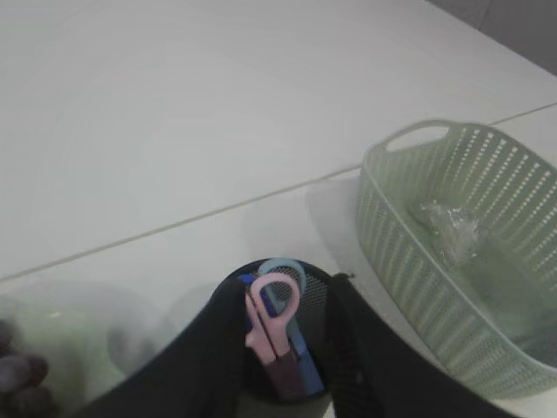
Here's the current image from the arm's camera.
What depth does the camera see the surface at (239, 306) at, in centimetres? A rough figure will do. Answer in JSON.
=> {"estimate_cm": 10}
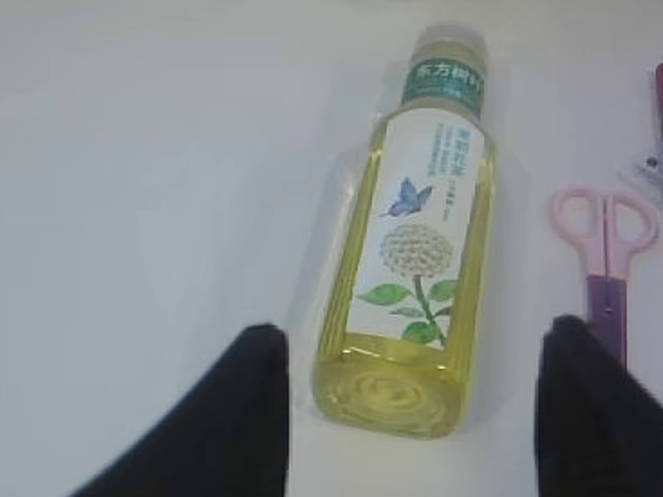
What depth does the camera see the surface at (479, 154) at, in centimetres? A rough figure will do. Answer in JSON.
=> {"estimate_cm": 38}
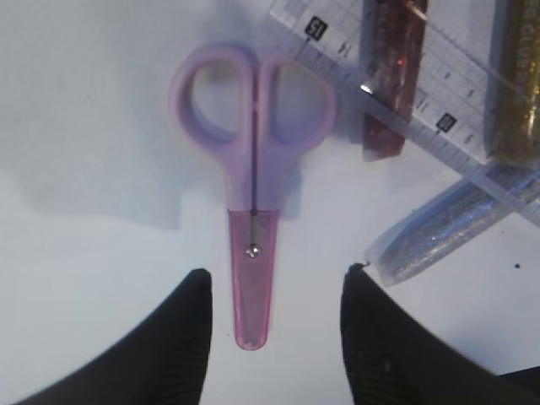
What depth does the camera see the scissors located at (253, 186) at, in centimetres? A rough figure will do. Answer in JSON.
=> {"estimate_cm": 14}
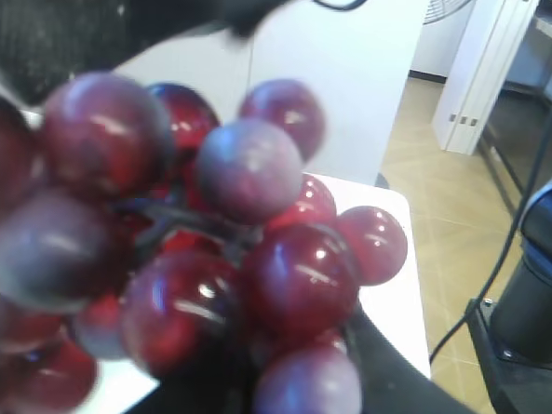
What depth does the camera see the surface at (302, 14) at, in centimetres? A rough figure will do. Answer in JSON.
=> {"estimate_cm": 103}
